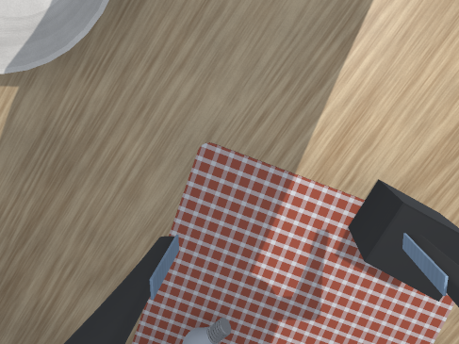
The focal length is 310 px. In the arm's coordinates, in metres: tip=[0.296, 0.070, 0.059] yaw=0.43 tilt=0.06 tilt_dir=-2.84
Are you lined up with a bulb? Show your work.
Bulb: at (204, 341)
Where the gripper would land: (287, 171)
Gap right in the image: about -0.055 m
Gap up in the image: about -0.113 m
Image right, in the arm's axes = (cos(yaw), sin(yaw)) = (cos(0.43), sin(0.43)) = (0.909, 0.417)
Image up, in the arm's axes = (-sin(yaw), cos(yaw)) = (-0.417, 0.909)
Move = gap right * image right + gap up * image up = -0.055 * (0.909, 0.417) + (-0.113) * (-0.417, 0.909) = (-0.003, -0.126) m
New position = tip + move = (0.296, 0.070) + (-0.003, -0.126) = (0.293, -0.056) m
Length of the move = sqrt((-0.003)^2 + (-0.126)^2) = 0.126 m
Lined up (within 0.02 m)? 0.126 >= 0.02, so no
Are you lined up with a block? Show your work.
Block: at (387, 229)
Where the gripper would land: (287, 171)
Gap right in the image: about 0.053 m
Gap up in the image: about -0.019 m
Image right, in the arm's axes = (cos(yaw), sin(yaw)) = (cos(0.43), sin(0.43)) = (0.909, 0.417)
Image up, in the arm's axes = (-sin(yaw), cos(yaw)) = (-0.417, 0.909)
Move = gap right * image right + gap up * image up = 0.053 * (0.909, 0.417) + (-0.019) * (-0.417, 0.909) = (0.056, 0.005) m
New position = tip + move = (0.296, 0.070) + (0.056, 0.005) = (0.352, 0.075) m
Length of the move = sqrt(0.056^2 + 0.005^2) = 0.056 m
Lined up (within 0.02 m)? 0.056 >= 0.02, so no
